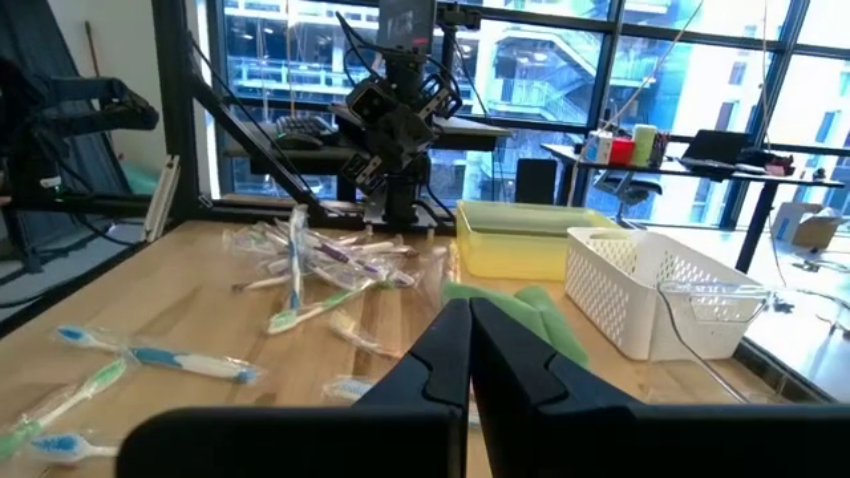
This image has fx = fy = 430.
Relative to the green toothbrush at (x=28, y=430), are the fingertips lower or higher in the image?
In the image, the fingertips appear higher than the green toothbrush at (x=28, y=430).
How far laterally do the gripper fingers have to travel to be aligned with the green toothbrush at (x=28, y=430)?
From here, 28.4 cm left.
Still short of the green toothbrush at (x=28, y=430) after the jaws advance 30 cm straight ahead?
no
